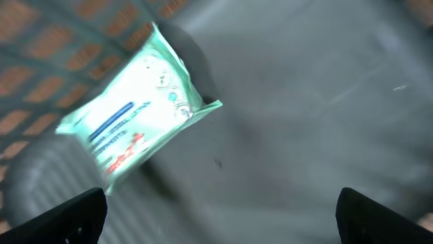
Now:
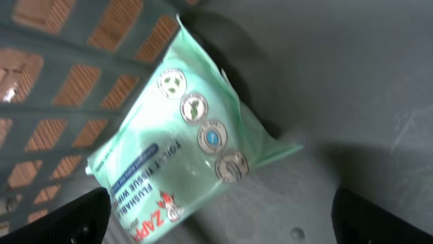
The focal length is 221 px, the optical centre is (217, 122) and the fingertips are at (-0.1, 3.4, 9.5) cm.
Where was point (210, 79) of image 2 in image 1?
[173, 63]
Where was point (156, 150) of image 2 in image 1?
[132, 106]
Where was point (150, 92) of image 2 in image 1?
[131, 68]
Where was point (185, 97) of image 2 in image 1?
[156, 73]
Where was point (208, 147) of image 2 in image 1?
[169, 101]
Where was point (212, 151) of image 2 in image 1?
[172, 104]
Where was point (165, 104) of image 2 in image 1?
[142, 75]
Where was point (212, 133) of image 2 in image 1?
[172, 93]
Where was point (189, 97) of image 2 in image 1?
[159, 73]
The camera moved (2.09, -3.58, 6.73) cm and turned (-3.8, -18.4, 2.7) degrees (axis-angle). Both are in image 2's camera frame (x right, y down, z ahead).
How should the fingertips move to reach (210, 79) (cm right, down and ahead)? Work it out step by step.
Match in image 1: (173, 63)
Lens distortion: small
With the camera's turn undone = (173, 63) rotated by (3.8, 18.4, -2.7) degrees = (241, 48)
Shift in x = 241 - 210 = 31 px
Pixels from centre = 241 - 217 = 24 px
Depth = (focal length * move right - pixels from centre * move ahead) / shift = (221 * 2.09 - 24 * 6.73) / 31 = (461.89 - 161.52) / 31 = 300.37 / 31 = 9.7 cm
Right of the camera = (x - centre x) * depth / focal length = (210 - 217) * 9.7 / 221 = -0.3 cm
Down from the camera = (y - centre y) * depth / focal length = (79 - 122) * 9.7 / 221 = -1.9 cm
From the fingertips = (right, down, depth) - fingertips = (-0.3, -1.9, 9.7) - (-0.1, 3.4, 9.5) = (-0.2, -5.3, 0.2) cm
Between the fingers? no
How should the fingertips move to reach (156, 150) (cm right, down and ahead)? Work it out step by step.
Match in image 1: (132, 106)
Lens distortion: small
With the camera's turn undone = (132, 106) rotated by (3.8, 18.4, -2.7) degrees = (206, 95)
Shift in y = 95 - 150 = -55 px
Pixels from centre = 95 - 122 = -27 px
Depth = (focal length * move down - pixels from centre * move ahead) / shift = (221 * (-3.58) - (-27) * 6.73) / (-55) = (-791.18 - (-181.71)) / (-55) = -609.47 / (-55) = 11.1 cm
Right of the camera = (x - centre x) * depth / focal length = (156 - 217) * 11.1 / 221 = -3.1 cm
Down from the camera = (y - centre y) * depth / focal length = (150 - 122) * 11.1 / 221 = 1.4 cm
From the fingertips = (right, down, depth) - fingertips = (-3.1, 1.4, 11.1) - (-0.1, 3.4, 9.5) = (-3.0, -2.0, 1.6) cm
Between the fingers? no
